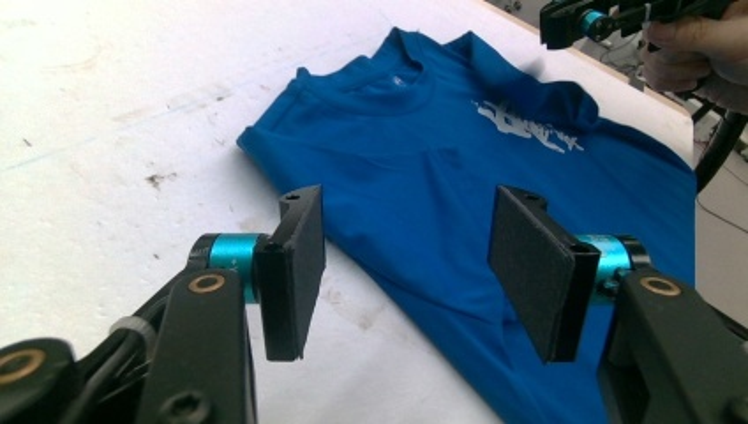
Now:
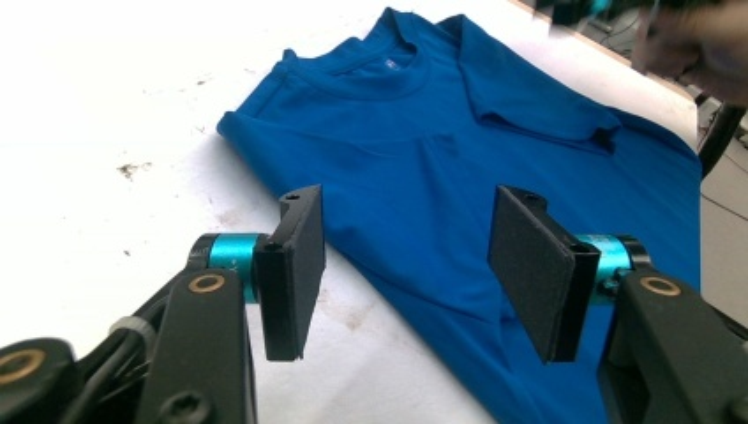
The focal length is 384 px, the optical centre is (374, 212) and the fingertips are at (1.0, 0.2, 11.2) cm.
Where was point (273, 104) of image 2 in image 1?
[288, 118]
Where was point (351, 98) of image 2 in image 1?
[361, 113]
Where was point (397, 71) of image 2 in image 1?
[404, 88]
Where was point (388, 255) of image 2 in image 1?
[397, 260]
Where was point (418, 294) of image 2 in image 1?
[425, 296]
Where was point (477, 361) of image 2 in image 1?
[480, 360]
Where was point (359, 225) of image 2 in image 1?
[369, 232]
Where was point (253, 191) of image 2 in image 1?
[270, 200]
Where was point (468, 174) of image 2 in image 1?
[471, 185]
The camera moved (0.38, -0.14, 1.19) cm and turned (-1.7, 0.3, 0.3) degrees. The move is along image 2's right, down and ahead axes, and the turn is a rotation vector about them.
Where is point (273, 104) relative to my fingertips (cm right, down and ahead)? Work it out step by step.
Match in image 1: (288, 118)
Lens distortion: small
Corrected for the turn = (288, 118) rotated by (1.7, -0.3, -0.3) degrees = (285, 106)
Shift in x = 285 - 273 = 12 px
Pixels from centre = 285 - 374 = -89 px
Depth = (focal length * move right - pixels from centre * move ahead) / shift = (384 * 0.38 - (-89) * 1.19) / 12 = (145.92 - (-105.91)) / 12 = 251.83 / 12 = 21.0 cm
Right of the camera = (x - centre x) * depth / focal length = (273 - 374) * 21.0 / 384 = -5.5 cm
Down from the camera = (y - centre y) * depth / focal length = (104 - 212) * 21.0 / 384 = -5.9 cm
Offset = (right, down, depth) - fingertips = (-5.5, -5.9, 21.0) - (1.0, 0.2, 11.2) = (-6.5, -6.1, 9.8) cm
Is that point where the fingertips would close? no
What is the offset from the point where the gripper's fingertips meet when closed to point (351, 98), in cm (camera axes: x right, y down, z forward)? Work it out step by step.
Match in image 1: (361, 113)
Lens distortion: small
Corrected for the turn = (361, 113) rotated by (1.7, -0.3, -0.3) degrees = (358, 101)
Shift in x = 358 - 351 = 7 px, too small to triangulate
Depth: about 24.2 cm
Right of the camera = (x - centre x) * depth / focal length = (351 - 374) * 24.2 / 384 = -1.4 cm
Down from the camera = (y - centre y) * depth / focal length = (98 - 212) * 24.2 / 384 = -7.2 cm
Offset = (right, down, depth) - fingertips = (-1.4, -7.2, 24.2) - (1.0, 0.2, 11.2) = (-2.4, -7.4, 13.0) cm
Is that point where the fingertips would close? no
